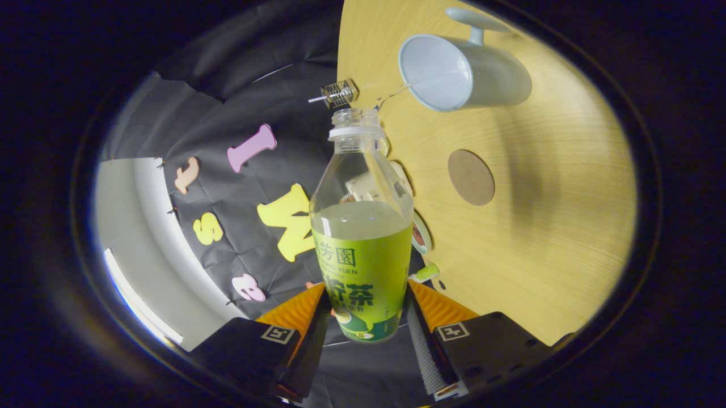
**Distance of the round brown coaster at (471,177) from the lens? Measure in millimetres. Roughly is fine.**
291 mm

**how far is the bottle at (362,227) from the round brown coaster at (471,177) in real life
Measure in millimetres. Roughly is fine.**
288 mm

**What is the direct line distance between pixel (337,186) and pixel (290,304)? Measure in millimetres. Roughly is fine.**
93 mm

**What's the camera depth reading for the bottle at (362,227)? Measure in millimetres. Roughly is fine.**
87 mm

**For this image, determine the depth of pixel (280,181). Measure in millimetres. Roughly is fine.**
772 mm

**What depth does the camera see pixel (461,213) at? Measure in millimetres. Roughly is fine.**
397 mm

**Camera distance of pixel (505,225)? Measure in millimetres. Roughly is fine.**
244 mm

